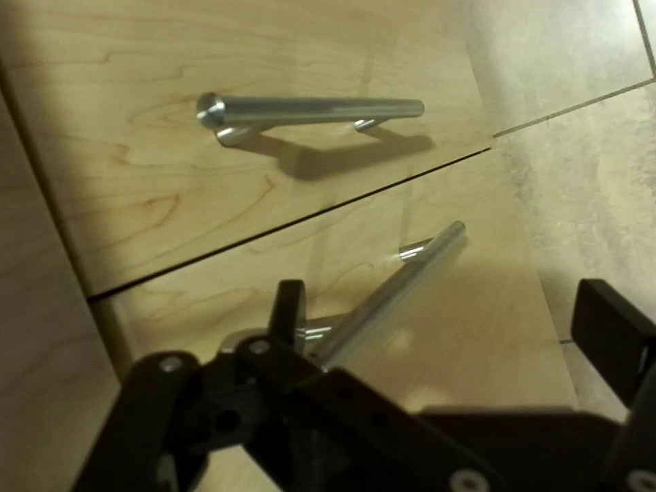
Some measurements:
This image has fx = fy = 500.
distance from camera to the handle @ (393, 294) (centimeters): 22.3
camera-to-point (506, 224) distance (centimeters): 59.9
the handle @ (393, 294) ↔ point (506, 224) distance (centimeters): 42.3
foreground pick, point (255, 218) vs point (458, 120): point (255, 218)
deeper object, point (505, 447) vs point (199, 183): point (199, 183)
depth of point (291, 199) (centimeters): 23.6
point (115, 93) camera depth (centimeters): 16.6
